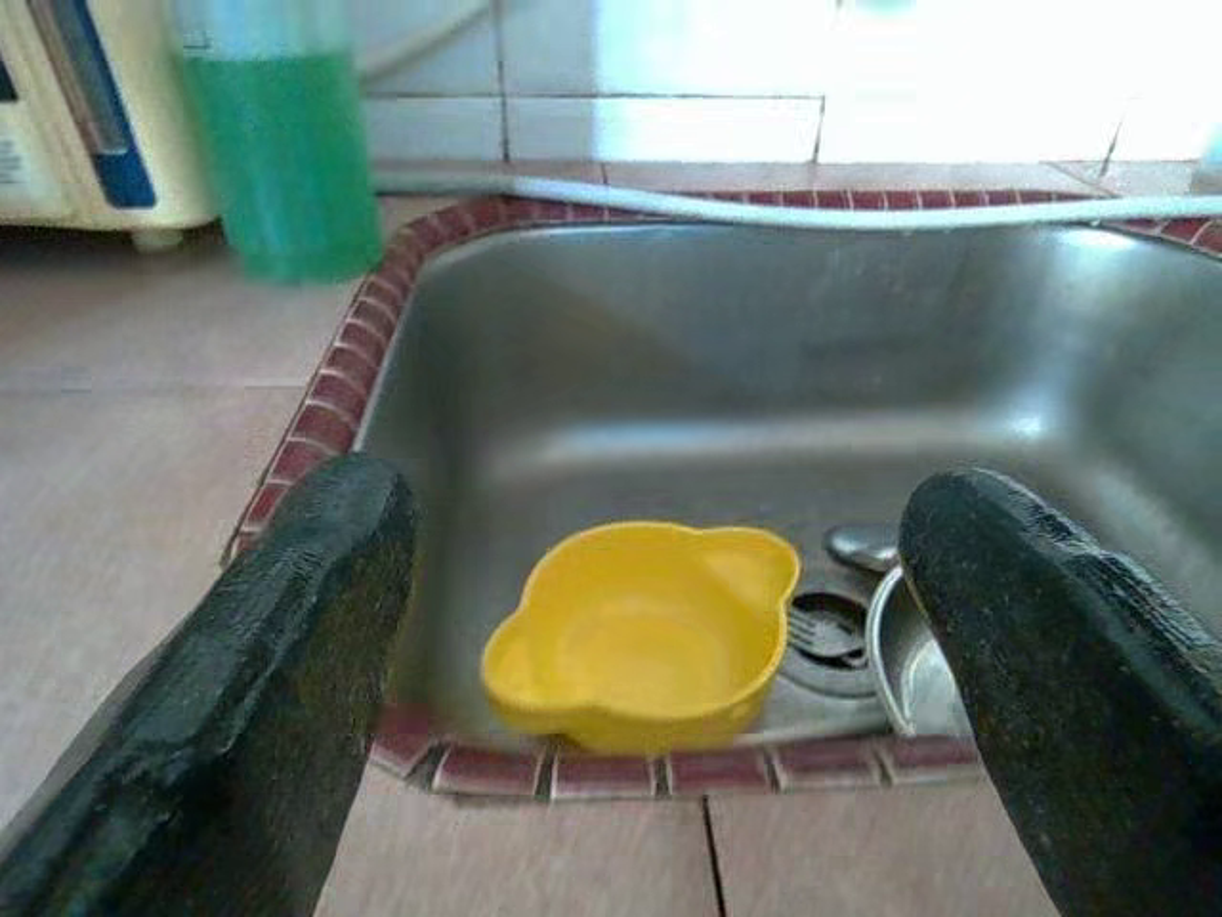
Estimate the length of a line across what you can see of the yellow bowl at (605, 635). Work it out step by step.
Real size ≈ 11.0 cm
Edge pixels: (497, 627), (785, 649)
Apparent size = sqrt((785 - 497)^2 + (649 - 627)^2) = 289 px
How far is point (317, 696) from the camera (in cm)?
6.9
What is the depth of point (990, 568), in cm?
8.4
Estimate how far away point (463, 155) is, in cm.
45.4
